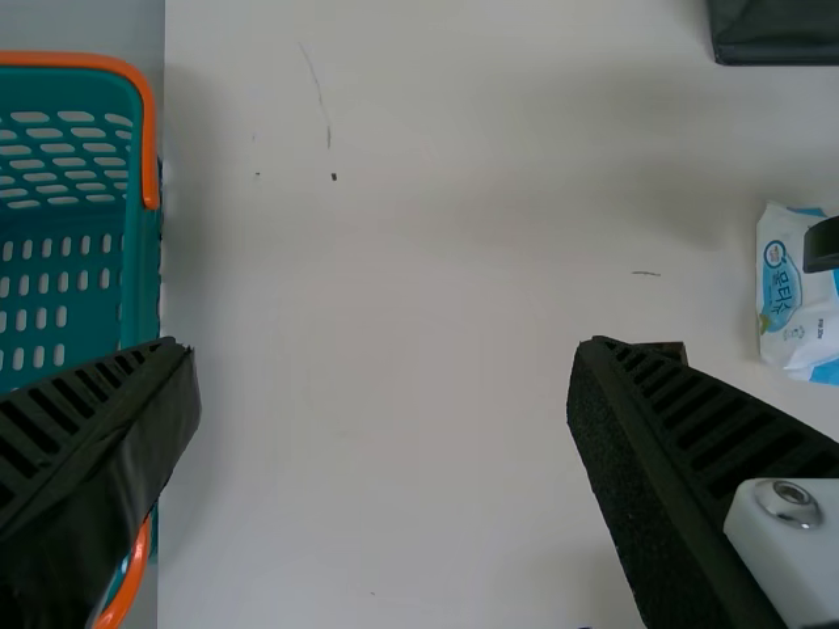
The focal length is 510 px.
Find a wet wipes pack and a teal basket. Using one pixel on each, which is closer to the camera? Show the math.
Wet wipes pack: pixel (796, 300), depth ≈ 37.1 cm
Teal basket: pixel (80, 235), depth ≈ 50.6 cm
Comparison: 37.1 < 50.6
Closer: wet wipes pack
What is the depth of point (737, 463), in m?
0.074
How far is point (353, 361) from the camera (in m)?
0.367
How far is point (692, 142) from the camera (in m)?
0.436
